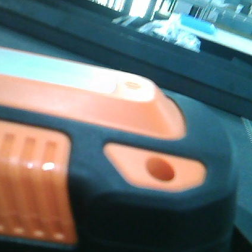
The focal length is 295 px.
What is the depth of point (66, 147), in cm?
6.2
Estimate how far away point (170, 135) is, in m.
0.072
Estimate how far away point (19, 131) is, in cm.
6.5
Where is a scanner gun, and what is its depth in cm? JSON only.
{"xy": [58, 160], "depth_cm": 6.0}
